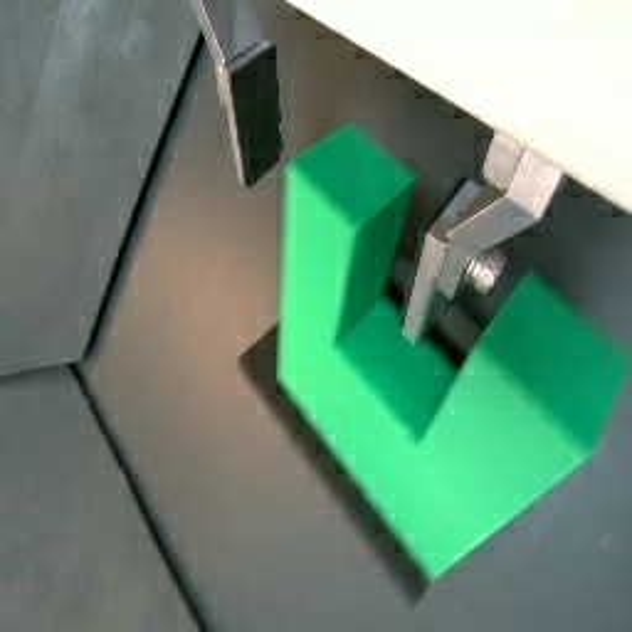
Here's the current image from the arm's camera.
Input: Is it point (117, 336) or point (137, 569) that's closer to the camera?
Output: point (137, 569)
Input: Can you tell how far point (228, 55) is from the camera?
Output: 5.0 in
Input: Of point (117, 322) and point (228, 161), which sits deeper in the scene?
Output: point (117, 322)
